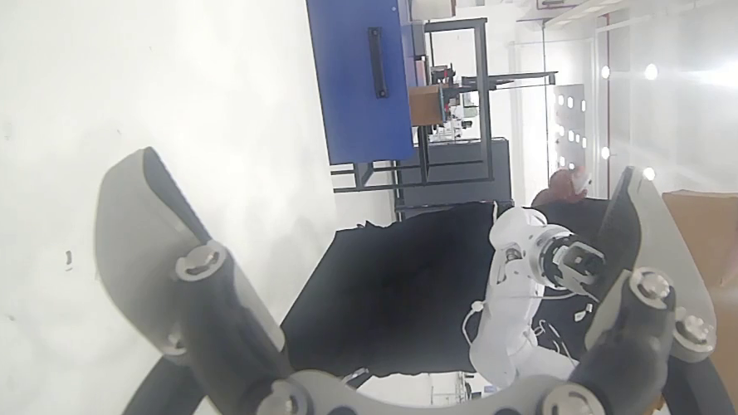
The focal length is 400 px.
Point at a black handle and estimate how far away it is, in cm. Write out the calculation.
Position in the image: (373, 32)
Edges: (374, 27), (381, 98)
Span in pixels = √((381 − 374)² + (98 − 27)²) = 71 px
Physical span ≈ 13.7 cm
Distance = focal length × physical span ÷ span in pixels = 400 × 13.7 ÷ 71 = 77.2 cm
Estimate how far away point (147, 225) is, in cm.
7.7
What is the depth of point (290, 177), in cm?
56.4
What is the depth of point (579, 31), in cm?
702.9
